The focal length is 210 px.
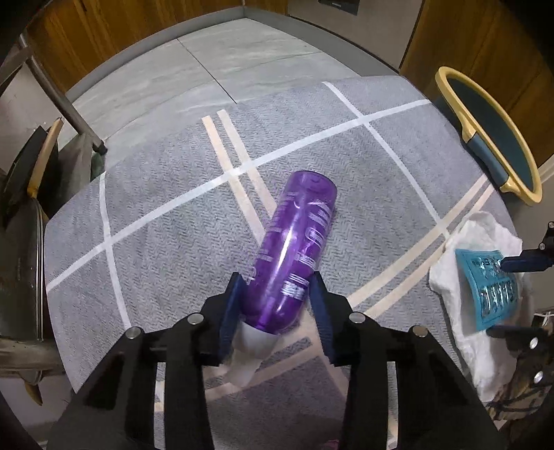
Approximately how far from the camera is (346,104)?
17.4cm

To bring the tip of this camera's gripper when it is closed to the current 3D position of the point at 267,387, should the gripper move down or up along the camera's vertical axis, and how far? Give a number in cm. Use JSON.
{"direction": "down", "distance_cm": 6.3}

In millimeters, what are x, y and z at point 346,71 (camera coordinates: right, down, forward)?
(248, -537, 557)

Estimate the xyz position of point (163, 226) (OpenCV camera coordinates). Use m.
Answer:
(-0.079, 0.000, 0.137)

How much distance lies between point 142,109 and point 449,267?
31.51 inches

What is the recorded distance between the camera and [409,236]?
13.2cm

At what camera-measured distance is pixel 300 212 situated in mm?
109

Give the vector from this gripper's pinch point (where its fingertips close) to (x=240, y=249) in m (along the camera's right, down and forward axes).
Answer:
(-0.021, -0.021, 0.002)

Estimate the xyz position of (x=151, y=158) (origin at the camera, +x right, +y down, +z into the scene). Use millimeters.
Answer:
(-105, -59, 154)

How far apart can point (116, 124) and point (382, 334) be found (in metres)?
0.82

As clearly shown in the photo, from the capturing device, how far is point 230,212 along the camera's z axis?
14.0 centimetres

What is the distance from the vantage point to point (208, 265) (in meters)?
0.13

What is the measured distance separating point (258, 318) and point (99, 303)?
0.13 m

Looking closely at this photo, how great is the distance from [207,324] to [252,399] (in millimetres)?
73

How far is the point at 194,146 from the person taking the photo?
15.7 cm

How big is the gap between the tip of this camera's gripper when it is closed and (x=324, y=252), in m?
0.04

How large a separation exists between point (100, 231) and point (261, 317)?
0.496 feet

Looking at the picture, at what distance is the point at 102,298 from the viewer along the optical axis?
0.12 m

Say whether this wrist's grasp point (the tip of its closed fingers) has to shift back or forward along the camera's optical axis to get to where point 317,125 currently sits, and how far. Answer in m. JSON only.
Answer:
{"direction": "forward", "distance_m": 0.033}

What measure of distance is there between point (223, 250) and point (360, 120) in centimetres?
16.3

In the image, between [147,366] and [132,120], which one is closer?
[147,366]

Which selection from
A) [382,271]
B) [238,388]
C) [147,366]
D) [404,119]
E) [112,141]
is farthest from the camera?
[112,141]

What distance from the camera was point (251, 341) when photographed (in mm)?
97

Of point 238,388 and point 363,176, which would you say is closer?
point 238,388

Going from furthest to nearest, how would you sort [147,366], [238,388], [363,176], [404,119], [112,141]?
[112,141]
[404,119]
[363,176]
[238,388]
[147,366]

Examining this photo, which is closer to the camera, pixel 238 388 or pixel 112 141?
pixel 238 388

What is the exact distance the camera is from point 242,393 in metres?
0.10
